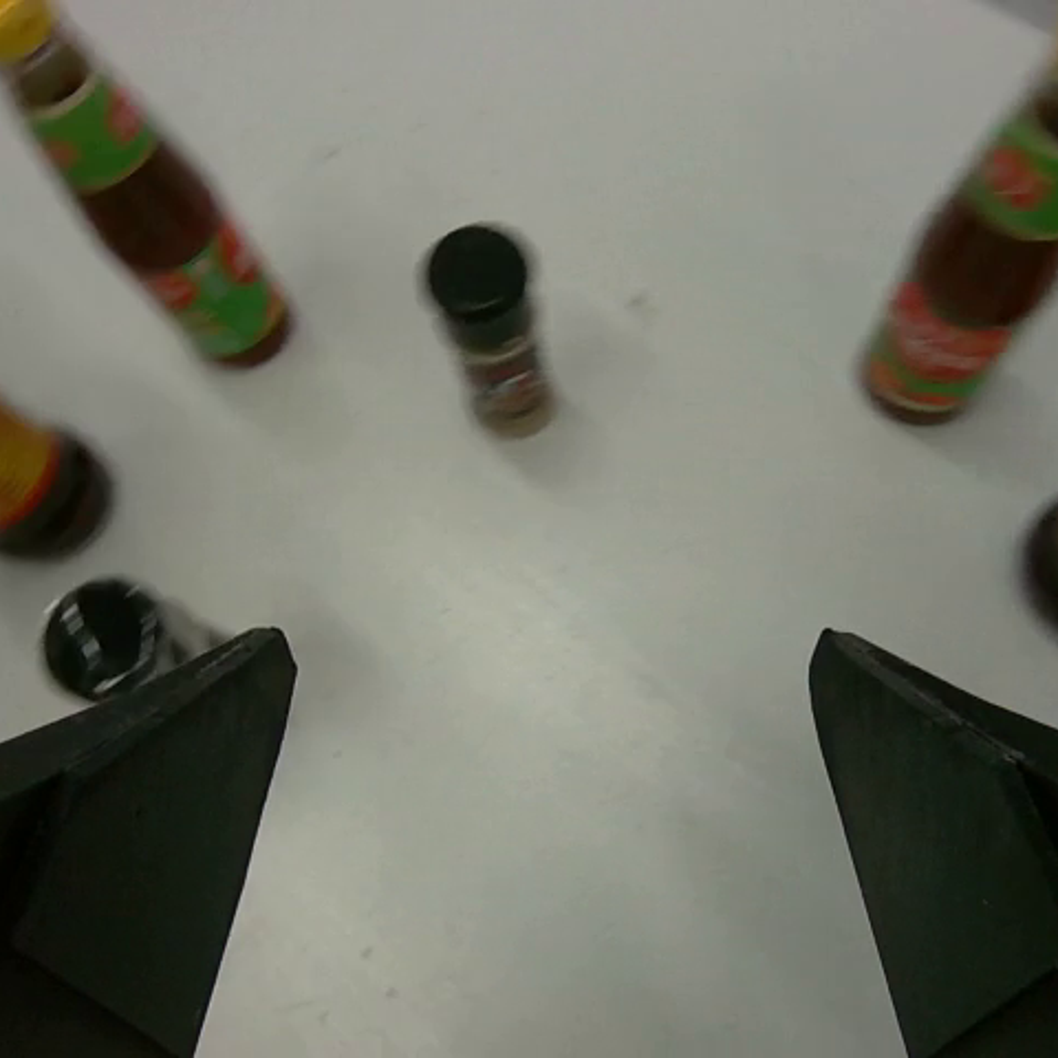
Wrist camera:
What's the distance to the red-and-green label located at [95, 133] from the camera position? 29.2 centimeters
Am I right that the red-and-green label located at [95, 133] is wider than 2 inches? No
